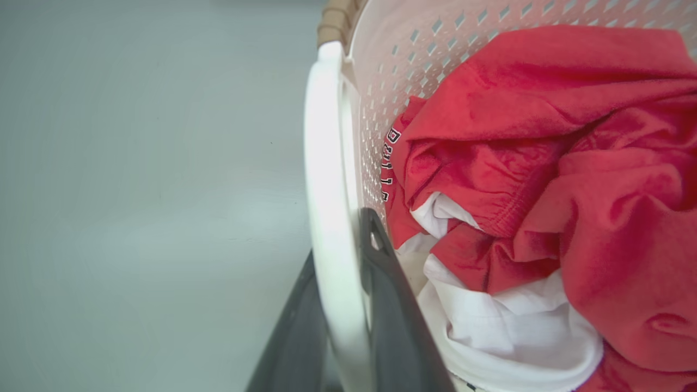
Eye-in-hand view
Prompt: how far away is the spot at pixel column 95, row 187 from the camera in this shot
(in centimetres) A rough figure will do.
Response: 35 centimetres

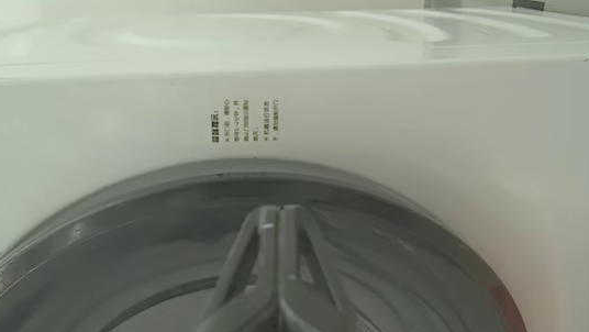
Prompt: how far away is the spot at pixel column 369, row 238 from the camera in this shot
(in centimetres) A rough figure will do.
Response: 39 centimetres

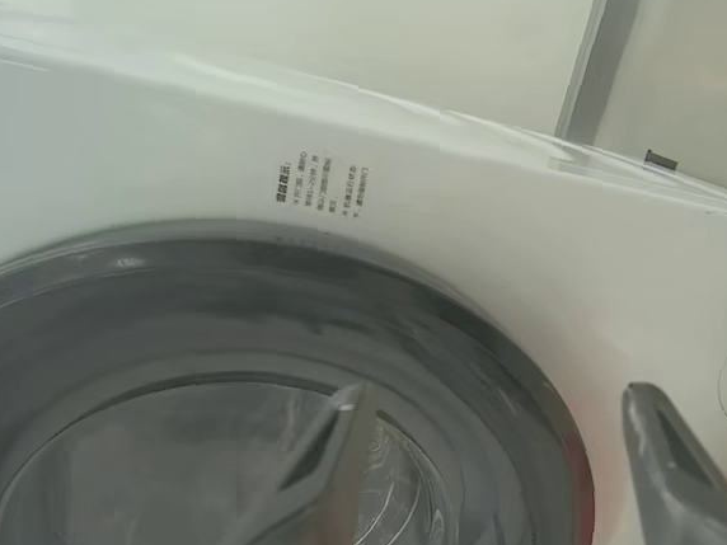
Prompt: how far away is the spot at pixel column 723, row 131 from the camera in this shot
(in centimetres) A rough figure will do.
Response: 70 centimetres

